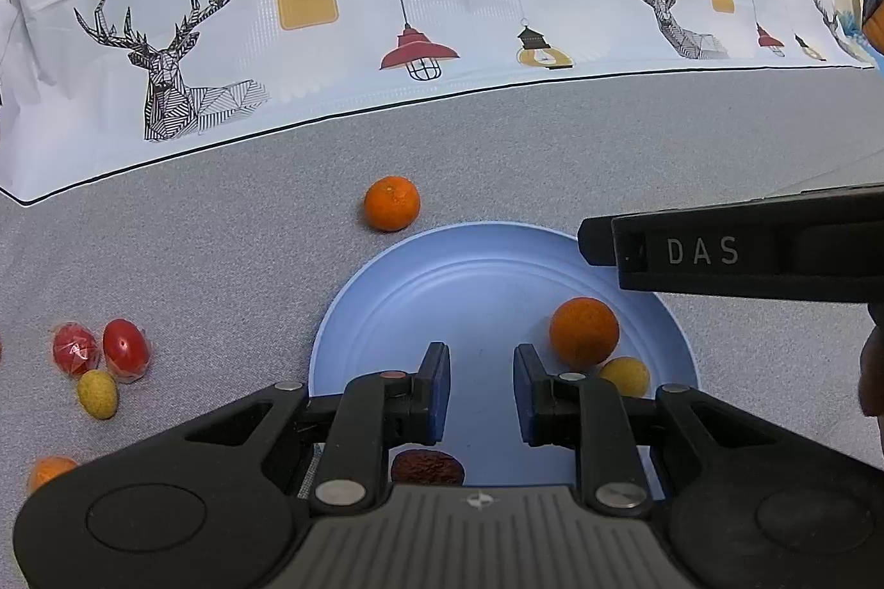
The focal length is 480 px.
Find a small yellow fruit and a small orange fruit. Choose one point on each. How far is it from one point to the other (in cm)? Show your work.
Small yellow fruit: at (97, 390), depth ≈ 18.3 cm
Small orange fruit: at (389, 205), depth ≈ 30.2 cm
Offset across the image ≈ 17.8 cm
Depth offset = 30.2 - 18.3 = 11.9 cm
Distance = sqrt(offset across the image^2 + depth offset^2) = sqrt(17.8^2 + 11.9^2) = 21.4 cm
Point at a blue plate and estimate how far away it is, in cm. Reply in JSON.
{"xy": [482, 289], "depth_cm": 27.9}
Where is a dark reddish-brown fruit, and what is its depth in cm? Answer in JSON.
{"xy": [414, 465], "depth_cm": 19.4}
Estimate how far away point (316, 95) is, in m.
0.404
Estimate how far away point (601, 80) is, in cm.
47.8
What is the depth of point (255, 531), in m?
0.048
